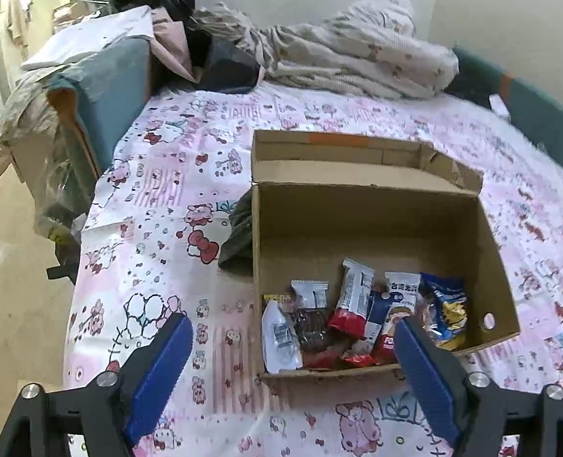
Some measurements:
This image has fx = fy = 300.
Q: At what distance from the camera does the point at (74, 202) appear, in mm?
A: 566
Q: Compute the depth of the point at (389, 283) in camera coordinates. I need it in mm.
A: 332
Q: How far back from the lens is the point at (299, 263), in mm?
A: 363
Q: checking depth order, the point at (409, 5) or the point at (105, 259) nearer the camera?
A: point at (105, 259)
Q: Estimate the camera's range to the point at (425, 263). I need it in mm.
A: 376
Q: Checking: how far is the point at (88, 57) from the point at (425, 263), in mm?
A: 699
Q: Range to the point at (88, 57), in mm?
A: 426
